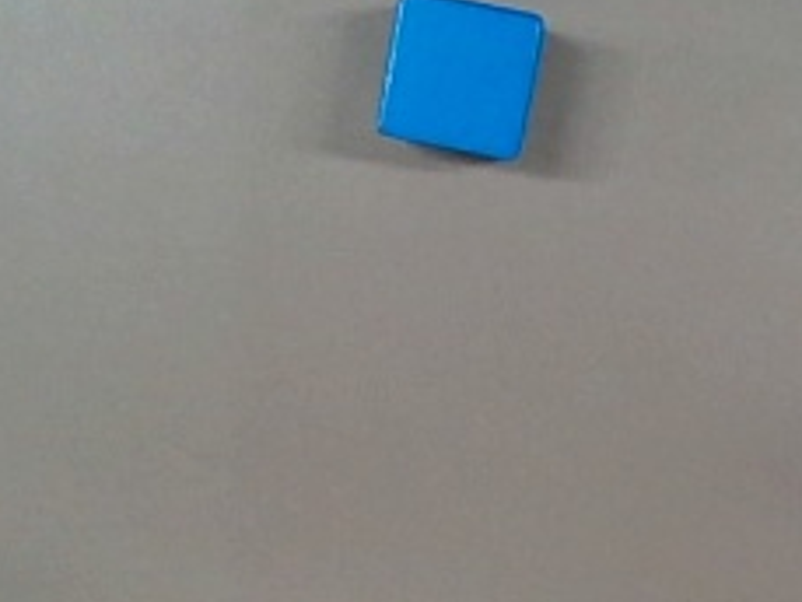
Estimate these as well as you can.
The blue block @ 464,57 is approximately 4.9 centimeters in width.
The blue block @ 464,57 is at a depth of 45.4 centimeters.
